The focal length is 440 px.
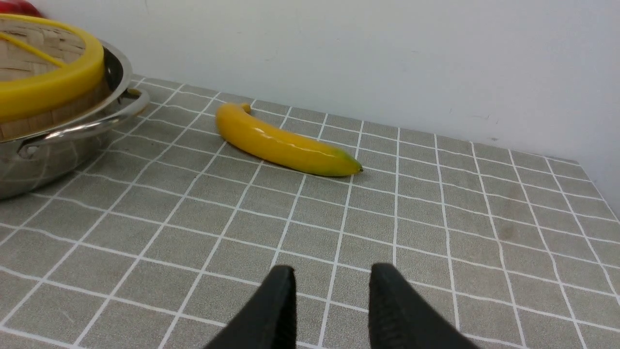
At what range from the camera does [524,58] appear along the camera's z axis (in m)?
0.53

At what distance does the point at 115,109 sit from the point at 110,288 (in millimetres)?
160

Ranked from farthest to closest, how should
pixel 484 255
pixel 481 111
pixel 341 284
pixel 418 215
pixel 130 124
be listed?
pixel 481 111, pixel 130 124, pixel 418 215, pixel 484 255, pixel 341 284

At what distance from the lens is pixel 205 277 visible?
33.5 centimetres

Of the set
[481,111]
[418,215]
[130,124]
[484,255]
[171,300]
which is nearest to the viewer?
[171,300]

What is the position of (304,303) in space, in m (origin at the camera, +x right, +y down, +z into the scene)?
(-0.011, 0.090, 0.326)

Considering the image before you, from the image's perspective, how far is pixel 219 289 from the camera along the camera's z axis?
327mm

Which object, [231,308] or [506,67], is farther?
[506,67]

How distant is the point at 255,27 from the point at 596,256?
45.9 centimetres

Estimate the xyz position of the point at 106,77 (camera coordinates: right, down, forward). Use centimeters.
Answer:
(-21.1, -10.4, 43.9)

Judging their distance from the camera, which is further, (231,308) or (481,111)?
(481,111)

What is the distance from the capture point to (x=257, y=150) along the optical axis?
0.47m

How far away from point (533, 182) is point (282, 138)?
1.000 feet

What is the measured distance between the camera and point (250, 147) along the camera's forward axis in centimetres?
47.7

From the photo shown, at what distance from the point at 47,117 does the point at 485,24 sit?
462mm

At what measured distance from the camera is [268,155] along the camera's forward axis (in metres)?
0.47

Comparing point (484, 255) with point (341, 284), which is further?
point (484, 255)

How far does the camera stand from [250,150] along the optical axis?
478 mm

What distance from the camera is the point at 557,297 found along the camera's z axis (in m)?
0.37

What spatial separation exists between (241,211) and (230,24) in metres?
0.28

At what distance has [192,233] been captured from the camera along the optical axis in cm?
37.3

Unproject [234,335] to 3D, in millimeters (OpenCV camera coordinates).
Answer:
(-15, 28, 81)

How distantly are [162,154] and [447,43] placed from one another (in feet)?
1.17
